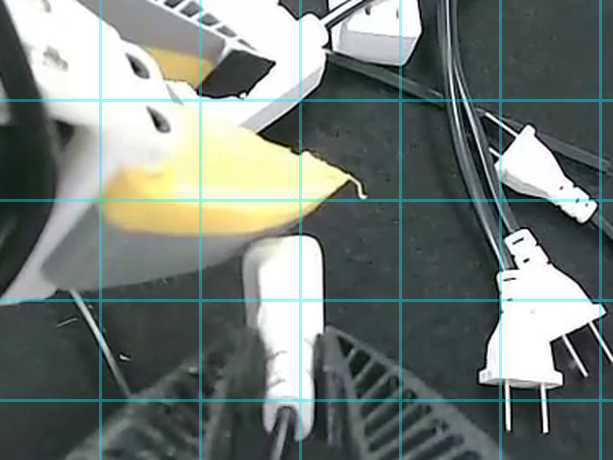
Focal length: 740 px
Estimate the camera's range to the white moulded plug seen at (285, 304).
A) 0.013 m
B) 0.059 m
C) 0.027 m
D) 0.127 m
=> D) 0.127 m
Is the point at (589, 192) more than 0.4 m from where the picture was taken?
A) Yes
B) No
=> B) No
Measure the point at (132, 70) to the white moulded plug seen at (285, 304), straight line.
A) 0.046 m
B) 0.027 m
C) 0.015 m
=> A) 0.046 m
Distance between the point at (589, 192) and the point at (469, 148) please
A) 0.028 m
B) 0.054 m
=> B) 0.054 m
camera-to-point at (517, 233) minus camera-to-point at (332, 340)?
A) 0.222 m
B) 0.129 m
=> B) 0.129 m
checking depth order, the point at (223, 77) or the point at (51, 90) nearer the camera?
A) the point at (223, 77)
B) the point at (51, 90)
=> B) the point at (51, 90)
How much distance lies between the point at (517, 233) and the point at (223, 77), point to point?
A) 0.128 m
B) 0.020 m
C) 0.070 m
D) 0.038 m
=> A) 0.128 m
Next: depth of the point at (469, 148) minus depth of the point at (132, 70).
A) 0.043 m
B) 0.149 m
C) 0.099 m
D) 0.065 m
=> B) 0.149 m
